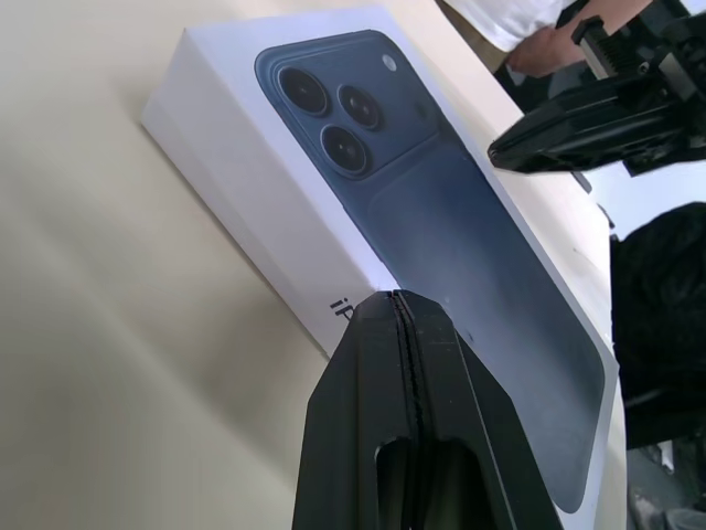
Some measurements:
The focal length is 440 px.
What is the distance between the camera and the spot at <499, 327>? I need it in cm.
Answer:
Approximately 13.7 cm.
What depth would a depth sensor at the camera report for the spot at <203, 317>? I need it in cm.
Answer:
Approximately 10.9 cm.
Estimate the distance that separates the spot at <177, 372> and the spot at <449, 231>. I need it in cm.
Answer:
Approximately 9.1 cm.
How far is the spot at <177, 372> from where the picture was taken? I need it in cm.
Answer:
Approximately 9.9 cm.
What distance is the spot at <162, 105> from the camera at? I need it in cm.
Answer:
Approximately 11.6 cm.
